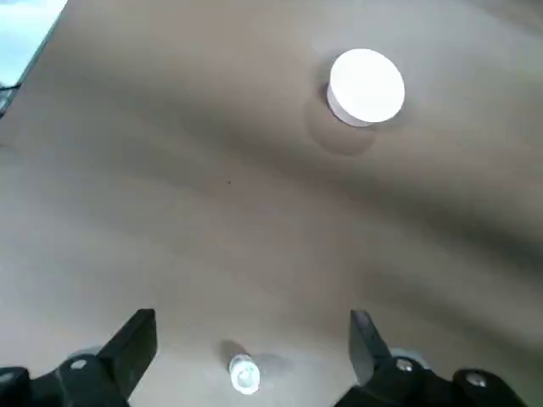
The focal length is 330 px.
Give the depth of the pale round bowl @ <365, 87> relative to the camera. Answer in a sentence. -> The distance between the lens and the pale round bowl @ <365, 87> is 48.9 centimeters.
In the camera on the hand, the vitamin box @ <244, 373> is how much up or down from the gripper center line? Answer in a sentence. -> The up/down offset of the vitamin box @ <244, 373> from the tool axis, in the gripper's frame, is 16.7 centimeters down.
distance from camera to the vitamin box @ <244, 373>? Answer in a sentence. -> The camera sees the vitamin box @ <244, 373> at a depth of 37.8 centimeters.
Which horizontal and vertical shift centers the end effector on the pale round bowl @ <365, 87>? Answer in a sentence. -> The gripper is lined up with the pale round bowl @ <365, 87> once it moves 14.0 centimeters right and 18.7 centimeters up.
